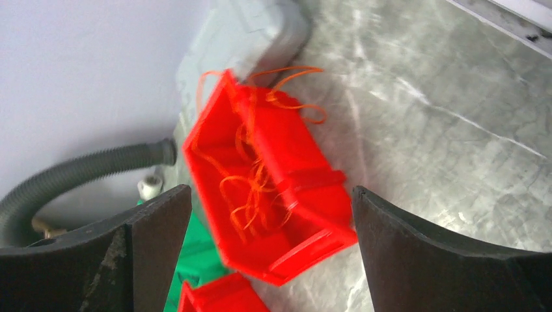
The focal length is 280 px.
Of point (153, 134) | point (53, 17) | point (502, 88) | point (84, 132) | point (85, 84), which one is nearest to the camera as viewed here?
point (502, 88)

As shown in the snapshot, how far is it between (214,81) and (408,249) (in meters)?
0.29

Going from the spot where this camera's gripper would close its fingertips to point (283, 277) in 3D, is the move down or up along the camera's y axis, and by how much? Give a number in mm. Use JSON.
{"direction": "down", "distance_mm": 101}

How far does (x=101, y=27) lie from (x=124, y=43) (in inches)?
1.30

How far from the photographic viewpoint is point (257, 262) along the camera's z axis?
273mm

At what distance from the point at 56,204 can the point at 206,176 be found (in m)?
0.41

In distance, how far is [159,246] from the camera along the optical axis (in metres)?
0.11

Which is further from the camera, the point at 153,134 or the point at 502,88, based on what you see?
the point at 153,134

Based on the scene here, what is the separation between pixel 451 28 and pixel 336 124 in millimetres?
113

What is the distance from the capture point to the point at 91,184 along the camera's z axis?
53.5cm

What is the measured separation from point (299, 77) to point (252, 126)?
3.80 inches

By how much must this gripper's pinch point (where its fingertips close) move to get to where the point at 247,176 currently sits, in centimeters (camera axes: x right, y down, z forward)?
(-3.4, 0.7, 18.4)

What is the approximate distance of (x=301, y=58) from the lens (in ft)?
0.95

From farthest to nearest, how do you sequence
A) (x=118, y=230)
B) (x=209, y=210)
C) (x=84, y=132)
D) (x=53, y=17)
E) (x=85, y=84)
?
(x=84, y=132) → (x=85, y=84) → (x=53, y=17) → (x=209, y=210) → (x=118, y=230)

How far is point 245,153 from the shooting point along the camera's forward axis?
0.35 meters

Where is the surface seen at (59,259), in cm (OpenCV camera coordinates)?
(-4.8, 2.3, 6.1)

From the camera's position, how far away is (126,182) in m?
0.57

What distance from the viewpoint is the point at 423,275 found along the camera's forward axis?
0.240 ft

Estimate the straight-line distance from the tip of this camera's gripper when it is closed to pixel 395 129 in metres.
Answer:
0.13

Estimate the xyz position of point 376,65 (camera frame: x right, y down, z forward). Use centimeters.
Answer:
(7.9, -7.4, 23.2)

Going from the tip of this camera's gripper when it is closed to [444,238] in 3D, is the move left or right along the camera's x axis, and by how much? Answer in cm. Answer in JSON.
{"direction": "right", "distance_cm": 5.0}

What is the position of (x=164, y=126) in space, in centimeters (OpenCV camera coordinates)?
(-21.5, -5.2, 51.9)

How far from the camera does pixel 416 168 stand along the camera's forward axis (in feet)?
0.70

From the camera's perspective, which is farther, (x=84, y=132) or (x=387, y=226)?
(x=84, y=132)

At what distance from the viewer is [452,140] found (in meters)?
0.19

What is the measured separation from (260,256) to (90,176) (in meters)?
0.34
